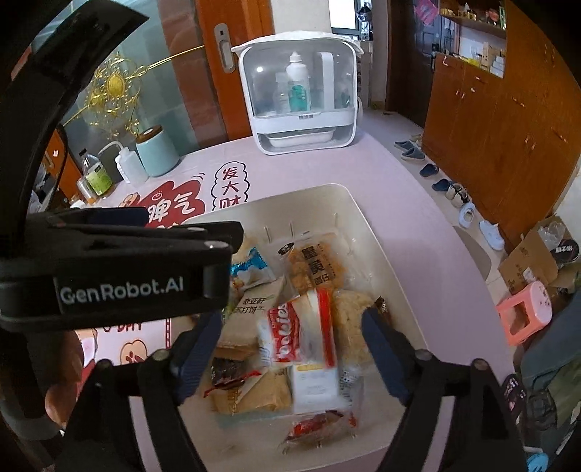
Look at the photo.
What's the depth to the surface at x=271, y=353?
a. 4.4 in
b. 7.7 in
b
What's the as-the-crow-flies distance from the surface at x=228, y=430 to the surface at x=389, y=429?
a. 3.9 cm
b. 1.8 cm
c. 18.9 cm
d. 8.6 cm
c
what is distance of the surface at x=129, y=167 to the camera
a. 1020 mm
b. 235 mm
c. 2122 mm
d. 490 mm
d
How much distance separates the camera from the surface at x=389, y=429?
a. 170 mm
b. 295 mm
a
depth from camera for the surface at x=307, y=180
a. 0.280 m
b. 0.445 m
b
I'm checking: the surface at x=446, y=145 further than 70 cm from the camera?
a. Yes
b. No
a
